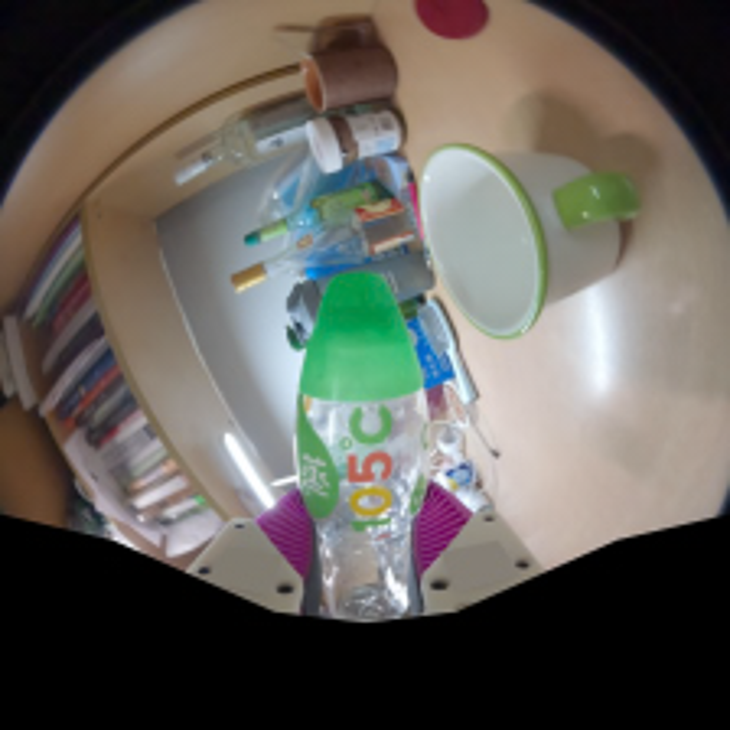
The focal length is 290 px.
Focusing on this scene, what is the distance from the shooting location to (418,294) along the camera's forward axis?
467 millimetres

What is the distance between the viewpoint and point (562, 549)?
249 mm

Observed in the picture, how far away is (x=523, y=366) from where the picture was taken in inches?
10.53

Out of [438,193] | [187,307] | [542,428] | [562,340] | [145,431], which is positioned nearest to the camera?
[438,193]

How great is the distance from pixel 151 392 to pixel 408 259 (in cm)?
42.2

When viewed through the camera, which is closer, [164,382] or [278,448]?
[164,382]

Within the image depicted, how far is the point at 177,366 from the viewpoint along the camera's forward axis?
1.389ft

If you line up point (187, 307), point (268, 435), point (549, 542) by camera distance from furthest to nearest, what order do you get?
1. point (268, 435)
2. point (187, 307)
3. point (549, 542)

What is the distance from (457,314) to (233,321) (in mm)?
529

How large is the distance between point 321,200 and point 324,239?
0.074 metres

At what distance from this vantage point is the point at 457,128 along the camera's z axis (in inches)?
7.02

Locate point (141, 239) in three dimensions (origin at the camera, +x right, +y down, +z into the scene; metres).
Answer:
(-0.434, -0.241, 0.378)

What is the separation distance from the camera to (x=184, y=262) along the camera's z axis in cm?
58.1

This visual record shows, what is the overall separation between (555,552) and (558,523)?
7.8 cm

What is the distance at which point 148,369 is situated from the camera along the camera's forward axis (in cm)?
32.9

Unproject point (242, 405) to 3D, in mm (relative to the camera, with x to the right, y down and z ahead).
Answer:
(-328, 112, 709)

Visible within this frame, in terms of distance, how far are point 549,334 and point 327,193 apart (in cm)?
36.5

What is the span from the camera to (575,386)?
192mm

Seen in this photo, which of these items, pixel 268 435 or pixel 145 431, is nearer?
pixel 145 431

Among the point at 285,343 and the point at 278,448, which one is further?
the point at 278,448

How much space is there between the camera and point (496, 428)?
386 millimetres

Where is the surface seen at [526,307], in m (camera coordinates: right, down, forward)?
(0.066, -0.023, 0.102)

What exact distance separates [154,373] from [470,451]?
23.77 inches
